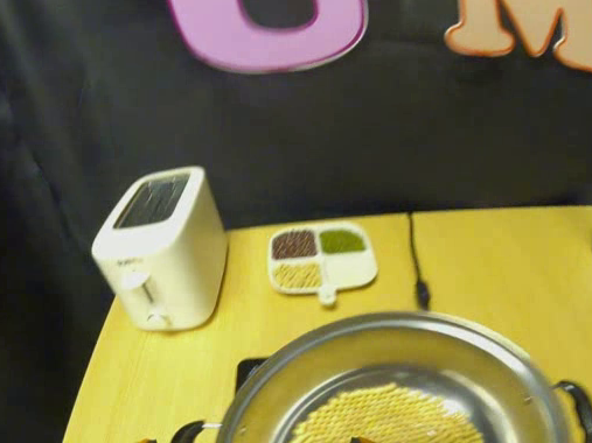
quick q: the surface at (x=7, y=394) under 180 millimetres from the cam? Answer in JSON. -> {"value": false}
How much extra distance from the camera does the surface at (x=79, y=295) have compared with the surface at (x=419, y=297) in mm? Answer in JSON. -> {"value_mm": 134}
What is the distance between the camera and the surface at (x=84, y=395) in mm? Answer in JSON. -> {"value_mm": 373}
what is distance between the surface at (x=223, y=77) and the surface at (x=79, y=295)
In mm, please. Answer in JSON. -> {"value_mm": 497}
Camera distance of the surface at (x=382, y=430) in mm? Answer in JSON. -> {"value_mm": 266}
Can you tell how far the surface at (x=223, y=77) is from the camera in mm? Answer in JSON. -> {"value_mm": 489}
